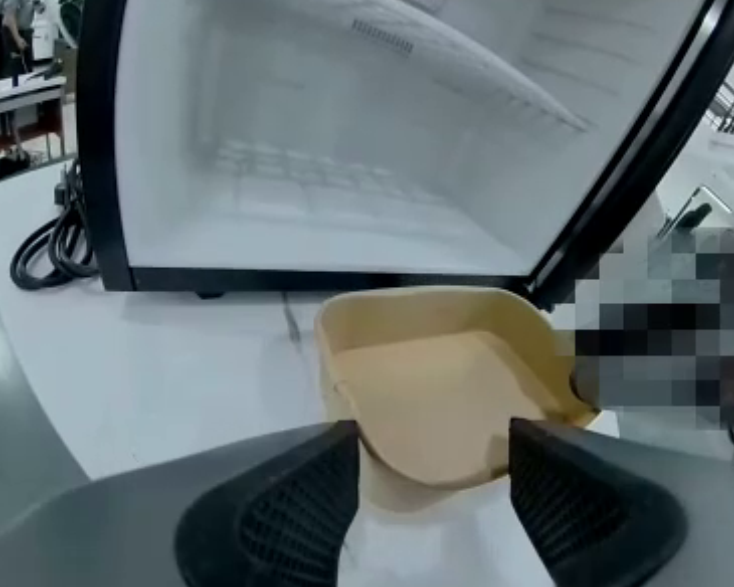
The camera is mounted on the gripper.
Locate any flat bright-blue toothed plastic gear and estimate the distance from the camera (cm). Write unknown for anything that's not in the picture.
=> unknown
Please report the distance between the lens and the container at 437,386. I need it in cm. Write unknown for anything that's not in the picture.
=> It's 14.9 cm away.
